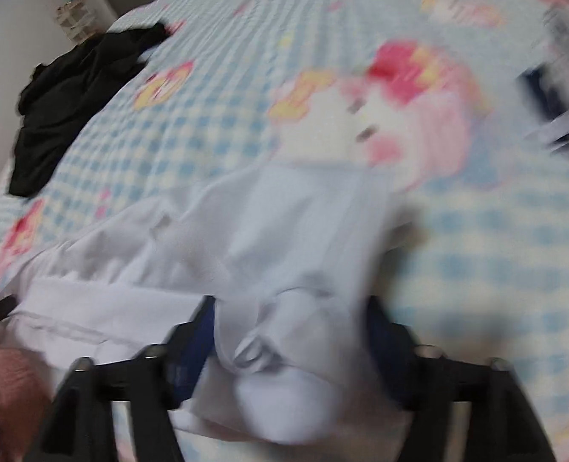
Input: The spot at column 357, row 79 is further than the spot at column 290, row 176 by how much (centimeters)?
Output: 6.1
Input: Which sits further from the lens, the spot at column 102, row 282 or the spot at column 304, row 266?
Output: spot at column 102, row 282
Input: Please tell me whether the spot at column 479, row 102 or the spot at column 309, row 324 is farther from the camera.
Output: spot at column 479, row 102
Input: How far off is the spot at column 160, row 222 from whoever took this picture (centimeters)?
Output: 16.6
